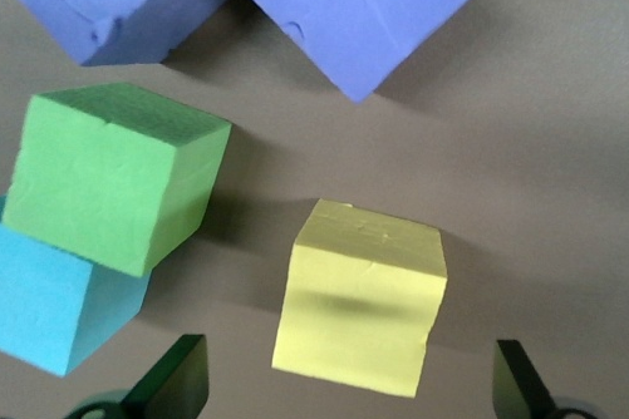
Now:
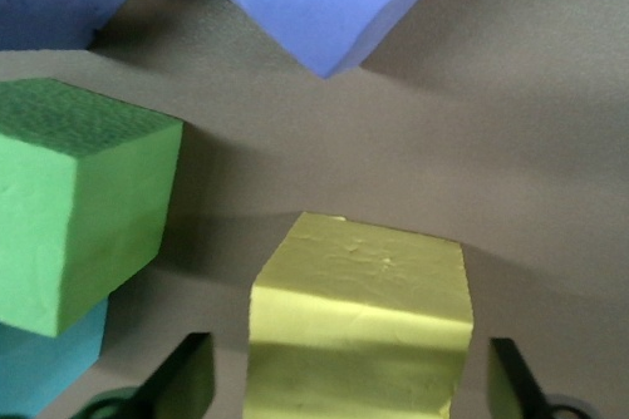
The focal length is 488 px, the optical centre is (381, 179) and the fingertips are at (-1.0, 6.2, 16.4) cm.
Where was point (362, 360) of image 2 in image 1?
[367, 302]
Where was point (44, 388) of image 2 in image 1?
[104, 327]
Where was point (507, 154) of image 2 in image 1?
[477, 164]
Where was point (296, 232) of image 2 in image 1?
[318, 212]
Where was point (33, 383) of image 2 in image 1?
[100, 320]
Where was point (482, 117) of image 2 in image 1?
[460, 135]
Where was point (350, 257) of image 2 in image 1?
[359, 232]
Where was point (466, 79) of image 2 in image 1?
[450, 106]
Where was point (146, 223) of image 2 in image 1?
[199, 200]
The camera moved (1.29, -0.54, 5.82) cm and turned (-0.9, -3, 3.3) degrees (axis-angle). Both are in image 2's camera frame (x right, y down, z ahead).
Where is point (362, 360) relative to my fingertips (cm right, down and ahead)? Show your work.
Same point in image 1: (367, 302)
Lens distortion: small
Without the rotation = (367, 302) rotated by (0.9, 3, -3.3) degrees = (399, 294)
Disparity in y = 294 − 360 = -66 px
Pixels from centre = 294 − 179 = 115 px
Depth = (focal length × move down − pixels from centre × move ahead) / disparity = (488 × (-0.54) − 115 × 5.82) / (-66) = (-263.52 − 669.3) / (-66) = -932.82 / (-66) = 14.1 cm
Right of the camera = (x − centre x) × depth / focal length = (362 − 381) × 14.1 / 488 = -0.5 cm
Down from the camera = (y − centre y) × depth / focal length = (360 − 179) × 14.1 / 488 = 5.2 cm
Offset = (right, down, depth) − fingertips = (-0.5, 5.2, 14.1) − (-1.0, 6.2, 16.4) = (0.5, -1.0, -2.3) cm
Would the fingertips close on that exact spot? maybe
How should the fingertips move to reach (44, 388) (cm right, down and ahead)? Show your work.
Same point in image 1: (104, 327)
Lens distortion: small
Without the rotation = (104, 327) rotated by (0.9, 3, -3.3) degrees = (146, 329)
Disparity in x = 146 − 44 = 102 px
Pixels from centre = 146 − 381 = -235 px
Depth = (focal length × move right − pixels from centre × move ahead) / disparity = (488 × 1.29 − (-235) × 5.82) / 102 = (629.52 − (-1367.7)) / 102 = 1997.22 / 102 = 19.6 cm
Right of the camera ≈ -13.7 cm
Down from the camera ≈ 8.5 cm
Offset = (right, down, depth) − fingertips = (-13.7, 8.5, 19.6) − (-1.0, 6.2, 16.4) = (-12.7, 2.3, 3.2) cm
Would the fingertips close on that exact spot? no
